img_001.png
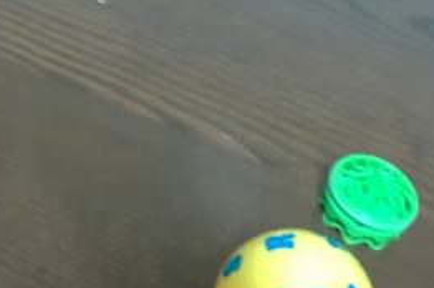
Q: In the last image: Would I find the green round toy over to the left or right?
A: Right
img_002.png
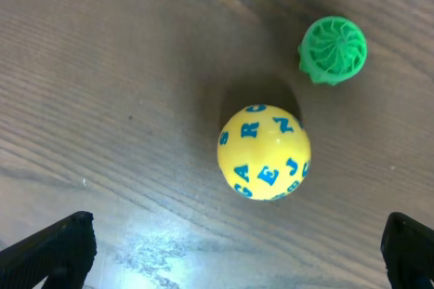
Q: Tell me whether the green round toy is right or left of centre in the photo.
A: Right
